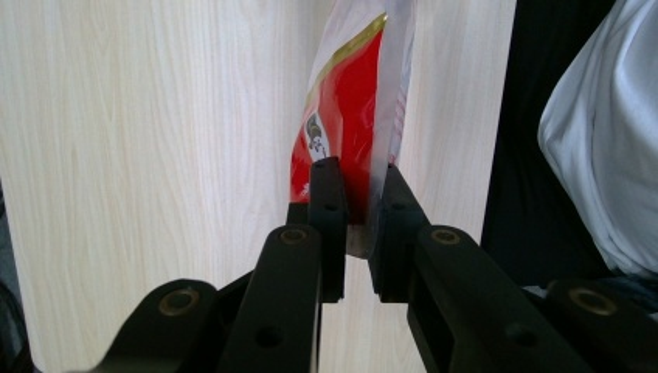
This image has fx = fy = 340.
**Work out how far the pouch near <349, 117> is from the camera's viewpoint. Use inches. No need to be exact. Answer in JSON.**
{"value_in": 4}

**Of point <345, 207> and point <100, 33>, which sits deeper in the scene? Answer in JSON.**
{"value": "point <100, 33>"}

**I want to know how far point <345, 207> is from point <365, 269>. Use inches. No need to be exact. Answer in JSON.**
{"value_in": 12}

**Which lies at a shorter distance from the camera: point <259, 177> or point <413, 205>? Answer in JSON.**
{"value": "point <413, 205>"}

